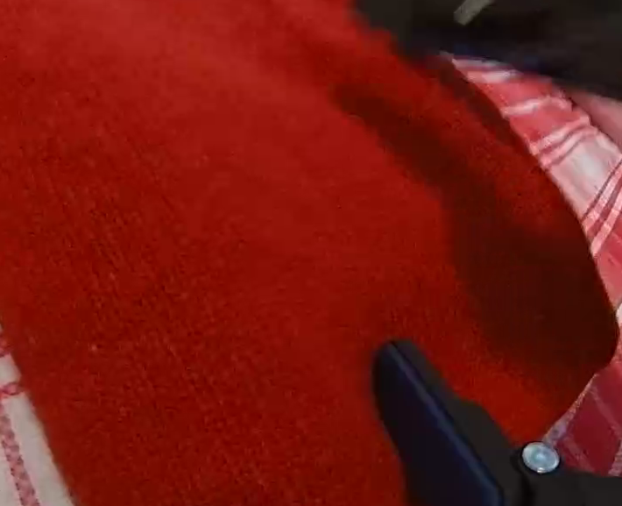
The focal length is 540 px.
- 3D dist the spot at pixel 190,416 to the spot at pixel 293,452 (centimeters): 2.1
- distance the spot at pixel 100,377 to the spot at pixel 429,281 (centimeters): 10.0
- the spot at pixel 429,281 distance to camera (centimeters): 15.9
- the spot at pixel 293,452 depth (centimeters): 9.8
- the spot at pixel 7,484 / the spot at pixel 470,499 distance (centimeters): 9.0
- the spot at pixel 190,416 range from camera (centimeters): 9.5
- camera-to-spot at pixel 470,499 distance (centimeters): 8.5
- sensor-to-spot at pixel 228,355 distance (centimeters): 10.2
